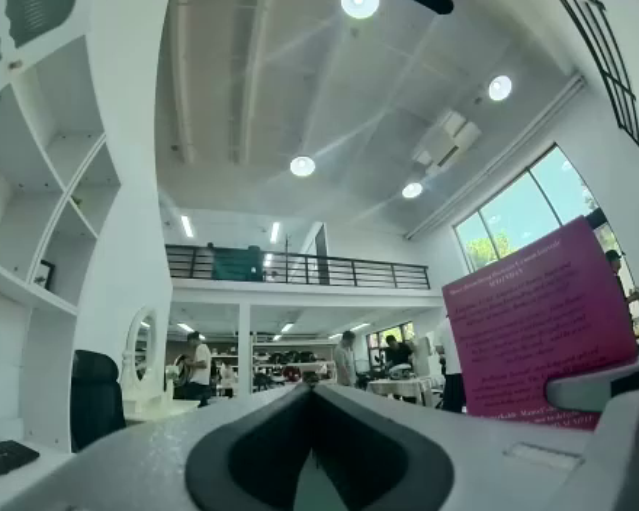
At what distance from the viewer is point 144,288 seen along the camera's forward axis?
155.5 centimetres

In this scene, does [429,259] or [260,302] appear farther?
[429,259]

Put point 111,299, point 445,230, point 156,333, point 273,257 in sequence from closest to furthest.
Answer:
point 111,299
point 156,333
point 273,257
point 445,230

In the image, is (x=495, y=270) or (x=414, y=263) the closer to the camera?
(x=495, y=270)

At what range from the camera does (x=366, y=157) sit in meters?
4.461

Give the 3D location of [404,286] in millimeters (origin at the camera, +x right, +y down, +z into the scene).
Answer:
(2121, 752, 5264)

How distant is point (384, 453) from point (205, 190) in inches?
221.10

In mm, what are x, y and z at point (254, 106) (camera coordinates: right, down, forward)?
(-1144, -2772, 3594)

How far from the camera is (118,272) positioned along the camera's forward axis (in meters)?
1.129

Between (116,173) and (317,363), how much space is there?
14.486 feet

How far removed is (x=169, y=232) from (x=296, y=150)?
3.635 metres

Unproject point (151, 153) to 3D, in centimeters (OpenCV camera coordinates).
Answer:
(-137.6, -89.4, 148.3)

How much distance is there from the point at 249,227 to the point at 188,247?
1.625m

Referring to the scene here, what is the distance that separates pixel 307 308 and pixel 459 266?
3.695 metres

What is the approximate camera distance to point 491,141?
393.2cm

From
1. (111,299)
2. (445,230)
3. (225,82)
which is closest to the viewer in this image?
(111,299)

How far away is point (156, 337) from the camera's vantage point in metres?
1.732

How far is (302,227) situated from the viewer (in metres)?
5.609

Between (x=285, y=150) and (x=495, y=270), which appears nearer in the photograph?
(x=495, y=270)

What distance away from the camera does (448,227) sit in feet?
17.718

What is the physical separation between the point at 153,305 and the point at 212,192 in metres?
3.748

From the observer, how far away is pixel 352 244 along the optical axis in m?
5.623

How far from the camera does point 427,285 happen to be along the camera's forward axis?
5443 mm
